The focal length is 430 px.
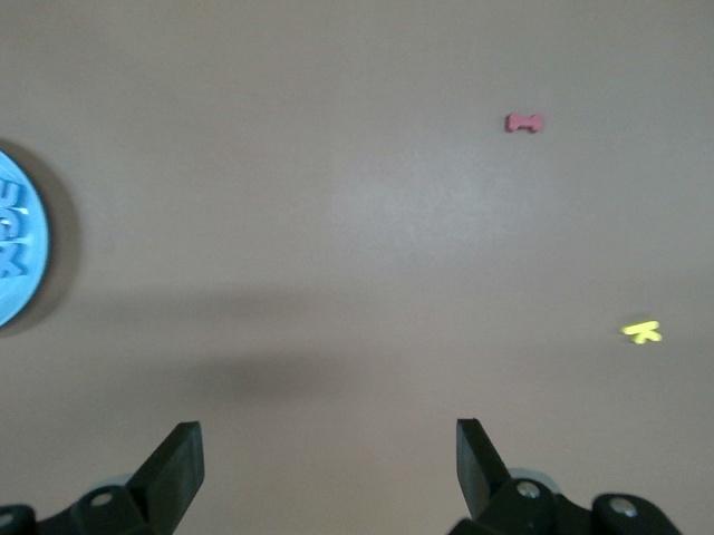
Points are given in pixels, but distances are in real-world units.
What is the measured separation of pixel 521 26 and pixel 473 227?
0.659 feet

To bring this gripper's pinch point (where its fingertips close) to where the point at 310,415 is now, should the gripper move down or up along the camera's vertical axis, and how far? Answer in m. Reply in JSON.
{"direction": "down", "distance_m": 0.086}

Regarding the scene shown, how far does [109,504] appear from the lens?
101 millimetres

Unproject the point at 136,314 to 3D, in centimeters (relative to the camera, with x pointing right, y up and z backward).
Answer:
(-21.6, -4.4, -41.6)

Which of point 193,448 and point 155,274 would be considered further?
point 155,274

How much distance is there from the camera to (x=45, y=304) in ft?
1.352

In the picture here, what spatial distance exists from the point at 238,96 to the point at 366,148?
0.131 m

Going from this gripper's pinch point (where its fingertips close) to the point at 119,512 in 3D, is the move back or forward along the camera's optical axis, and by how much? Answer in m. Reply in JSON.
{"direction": "back", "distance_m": 0.066}

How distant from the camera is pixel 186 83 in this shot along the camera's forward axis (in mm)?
405

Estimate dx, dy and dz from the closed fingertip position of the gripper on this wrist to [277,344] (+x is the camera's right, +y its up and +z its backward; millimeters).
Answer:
(-70, -15, -260)

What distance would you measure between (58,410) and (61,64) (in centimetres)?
33.2

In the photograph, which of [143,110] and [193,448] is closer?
[193,448]

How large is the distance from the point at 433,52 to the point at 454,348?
28.9 cm

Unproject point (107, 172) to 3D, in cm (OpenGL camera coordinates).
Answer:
(-24.0, 9.2, -40.7)

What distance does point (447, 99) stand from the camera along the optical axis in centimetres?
41.6

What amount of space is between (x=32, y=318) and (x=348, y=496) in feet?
1.168

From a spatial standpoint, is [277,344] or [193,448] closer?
[193,448]

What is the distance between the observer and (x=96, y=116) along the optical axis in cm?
40.4

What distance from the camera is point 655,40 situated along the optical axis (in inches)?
16.58

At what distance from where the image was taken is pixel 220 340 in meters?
0.421

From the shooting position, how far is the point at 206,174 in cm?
41.1

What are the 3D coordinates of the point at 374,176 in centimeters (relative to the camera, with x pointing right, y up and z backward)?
(1.4, 9.0, -41.8)

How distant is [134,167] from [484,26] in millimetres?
363

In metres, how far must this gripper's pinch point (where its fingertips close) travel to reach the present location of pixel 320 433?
0.287

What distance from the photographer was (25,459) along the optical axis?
1.377ft
